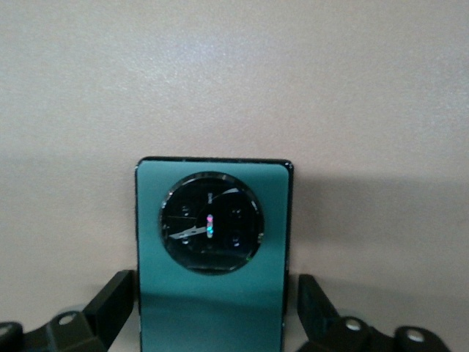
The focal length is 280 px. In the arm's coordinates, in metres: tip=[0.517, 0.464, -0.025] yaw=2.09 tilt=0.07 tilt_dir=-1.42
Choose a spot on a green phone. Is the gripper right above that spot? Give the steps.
Green phone: at (211, 257)
Going straight down, the gripper lands at: (217, 280)
Offset right in the picture ≈ 0.001 m
Offset up in the picture ≈ 0.027 m
Picture right, in the arm's axes = (cos(yaw), sin(yaw)) = (cos(2.09), sin(2.09)) = (-0.496, 0.868)
Picture up, in the arm's axes = (-sin(yaw), cos(yaw)) = (-0.868, -0.496)
Move = offset right × picture right + offset up × picture up = 0.001 × (-0.496, 0.868) + 0.027 × (-0.868, -0.496) = (-0.024, -0.013) m
Goal = tip + move = (0.517, 0.464) + (-0.024, -0.013) = (0.493, 0.451) m
Length of the move = √((-0.024)² + (-0.013)²) = 0.027 m
Lined up (within 0.02 m)? 0.027 ≥ 0.02, so no
